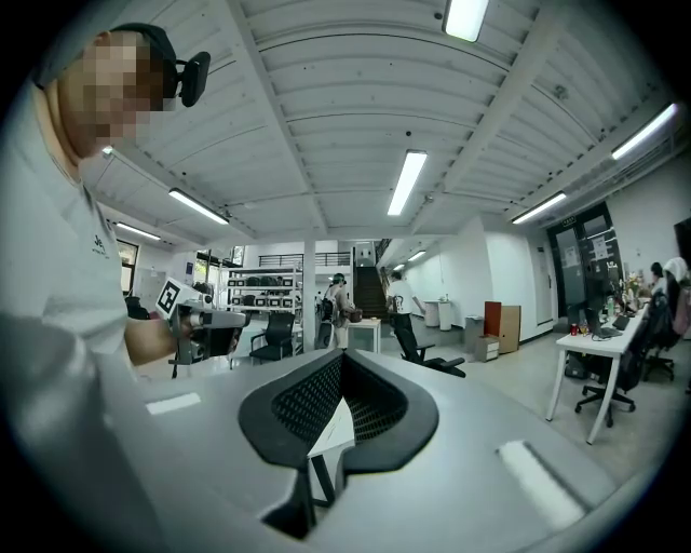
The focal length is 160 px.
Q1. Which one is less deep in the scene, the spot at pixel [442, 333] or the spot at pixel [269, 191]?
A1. spot at pixel [269, 191]

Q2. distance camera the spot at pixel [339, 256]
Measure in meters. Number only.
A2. 5.50

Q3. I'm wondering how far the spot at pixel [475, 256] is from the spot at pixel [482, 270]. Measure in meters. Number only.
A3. 0.36

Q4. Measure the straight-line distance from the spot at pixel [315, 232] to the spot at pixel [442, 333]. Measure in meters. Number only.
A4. 3.95

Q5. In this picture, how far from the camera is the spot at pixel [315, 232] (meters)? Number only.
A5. 3.94

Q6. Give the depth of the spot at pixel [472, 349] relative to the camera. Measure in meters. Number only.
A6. 2.47

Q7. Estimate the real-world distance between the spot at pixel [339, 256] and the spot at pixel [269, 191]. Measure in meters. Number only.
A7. 3.38

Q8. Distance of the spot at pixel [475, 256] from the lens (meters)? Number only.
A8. 2.98

